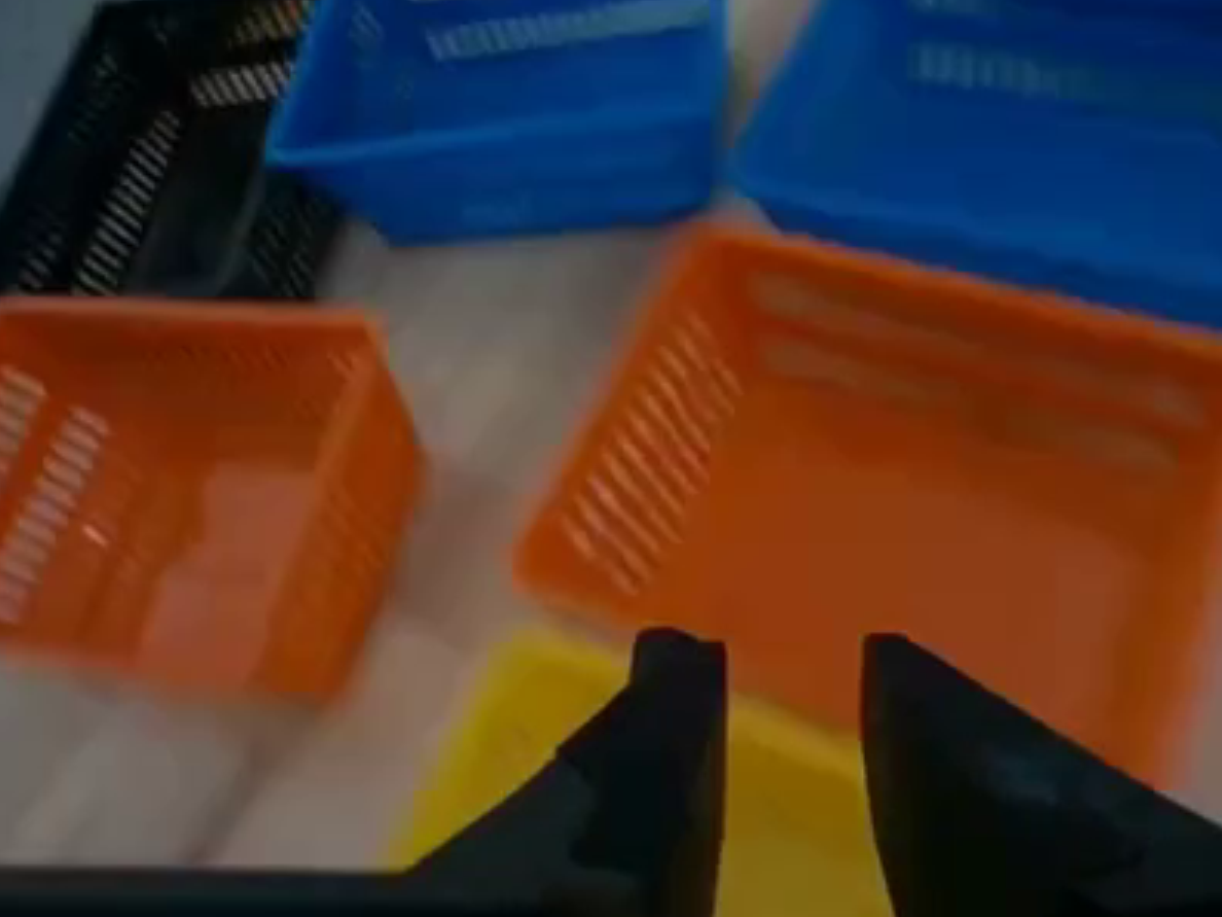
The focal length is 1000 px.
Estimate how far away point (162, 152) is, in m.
0.426
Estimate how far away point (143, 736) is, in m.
0.300
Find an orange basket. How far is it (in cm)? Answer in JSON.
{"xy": [143, 517], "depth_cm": 34.4}
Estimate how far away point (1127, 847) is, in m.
0.062
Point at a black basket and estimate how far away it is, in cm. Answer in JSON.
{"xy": [149, 211], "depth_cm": 41.7}
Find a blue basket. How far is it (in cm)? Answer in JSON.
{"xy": [473, 103], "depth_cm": 40.4}
